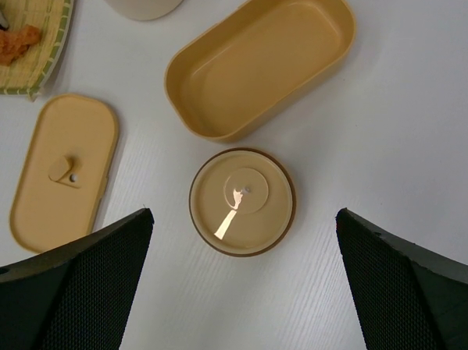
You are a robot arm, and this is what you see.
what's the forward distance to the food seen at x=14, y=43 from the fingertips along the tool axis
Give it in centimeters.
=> 25.8 cm
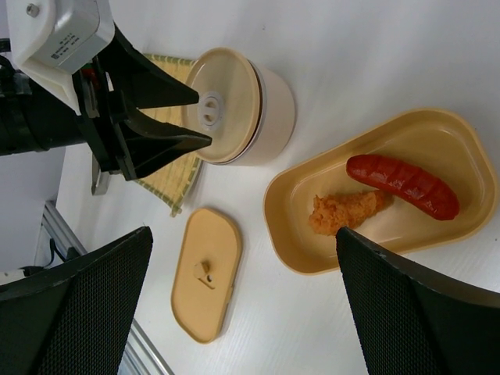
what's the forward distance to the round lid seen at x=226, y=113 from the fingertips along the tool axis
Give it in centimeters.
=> 17.5 cm
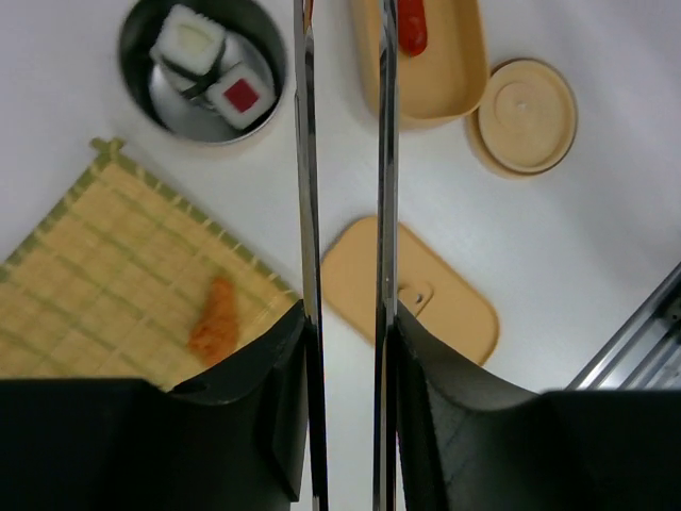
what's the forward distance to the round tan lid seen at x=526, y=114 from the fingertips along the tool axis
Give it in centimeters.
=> 27.8 cm
